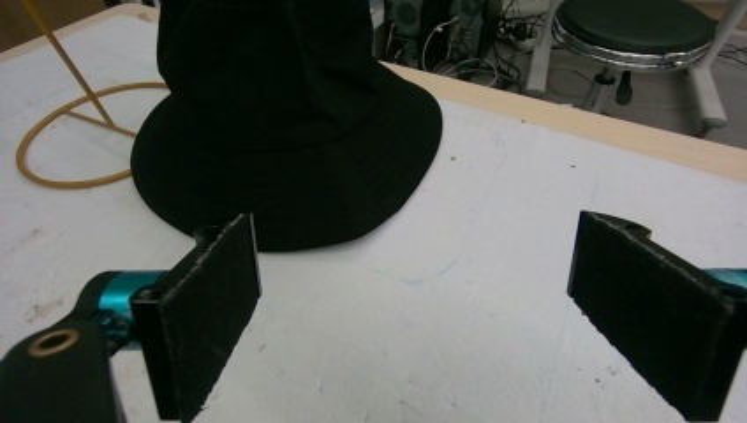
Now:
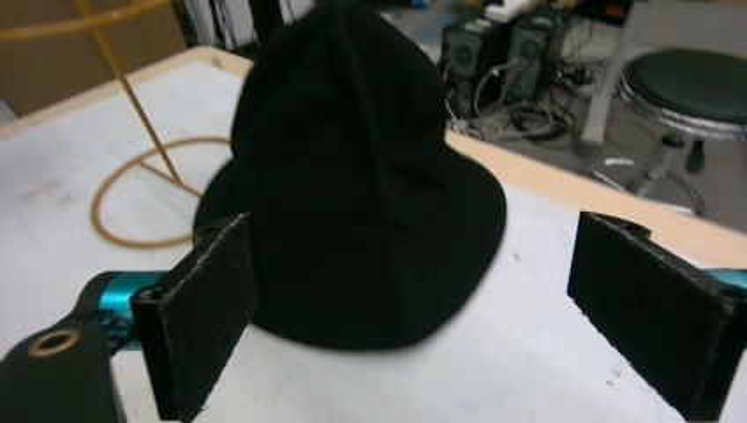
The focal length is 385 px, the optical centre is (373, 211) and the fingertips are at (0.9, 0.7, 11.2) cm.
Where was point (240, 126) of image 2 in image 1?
[164, 41]
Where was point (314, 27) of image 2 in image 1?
out of view
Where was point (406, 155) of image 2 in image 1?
[334, 58]
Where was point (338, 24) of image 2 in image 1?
out of view
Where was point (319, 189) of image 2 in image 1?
[251, 93]
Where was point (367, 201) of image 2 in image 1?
[299, 99]
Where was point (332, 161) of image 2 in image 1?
[260, 63]
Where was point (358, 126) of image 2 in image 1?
[282, 23]
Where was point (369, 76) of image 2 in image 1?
out of view
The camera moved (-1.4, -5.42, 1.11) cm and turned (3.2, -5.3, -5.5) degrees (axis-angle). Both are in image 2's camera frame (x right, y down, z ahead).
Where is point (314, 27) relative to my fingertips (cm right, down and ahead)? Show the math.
Same point in image 1: out of view, so can't triangulate
Depth by eye ~ 22.3 cm
Right of the camera = (x - centre x) * depth / focal length = (314 - 373) * 22.3 / 385 = -3.4 cm
Down from the camera = (y - centre y) * depth / focal length = (27 - 211) * 22.3 / 385 = -10.7 cm
Offset = (right, down, depth) - fingertips = (-3.4, -10.7, 22.3) - (0.9, 0.7, 11.2) = (-4.3, -11.4, 11.1) cm
Between the fingers? no
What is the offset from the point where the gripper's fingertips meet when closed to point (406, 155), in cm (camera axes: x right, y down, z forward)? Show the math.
Same point in image 1: (334, 58)
Lens distortion: small
Corrected for the turn = (334, 58) rotated by (-3.2, 5.3, 5.5) degrees = (384, 82)
Disparity in y = 82 - 155 = -73 px
Pixels from centre = 82 - 211 = -129 px
Depth = (focal length * move down - pixels from centre * move ahead) / disparity = (385 * (-5.42) - (-129) * 1.11) / (-73) = (-2086.7 - (-143.19)) / (-73) = -1943.51 / (-73) = 26.6 cm
Right of the camera = (x - centre x) * depth / focal length = (406 - 373) * 26.6 / 385 = 2.3 cm
Down from the camera = (y - centre y) * depth / focal length = (155 - 211) * 26.6 / 385 = -3.9 cm
Offset = (right, down, depth) - fingertips = (2.3, -3.9, 26.6) - (0.9, 0.7, 11.2) = (1.4, -4.6, 15.4) cm
Between the fingers? no
